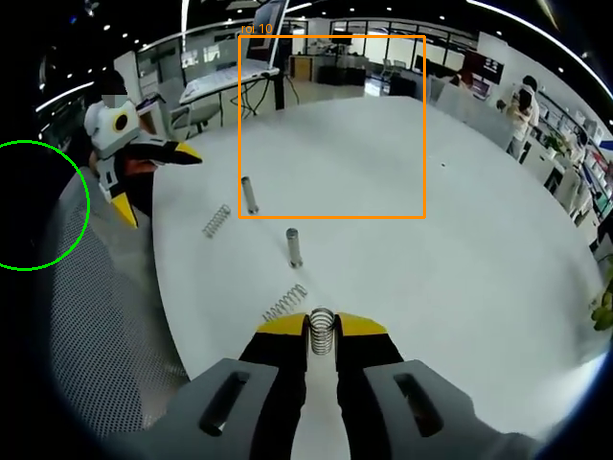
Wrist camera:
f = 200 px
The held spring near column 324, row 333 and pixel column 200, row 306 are 17cm apart.
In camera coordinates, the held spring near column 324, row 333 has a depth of 10cm.
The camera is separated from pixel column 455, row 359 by 15cm.
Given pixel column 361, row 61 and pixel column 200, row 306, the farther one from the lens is pixel column 361, row 61.
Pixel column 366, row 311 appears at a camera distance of 20cm.
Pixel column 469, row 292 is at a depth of 20cm.
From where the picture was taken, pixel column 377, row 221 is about 28cm away.
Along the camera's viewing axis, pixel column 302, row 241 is 26cm out.
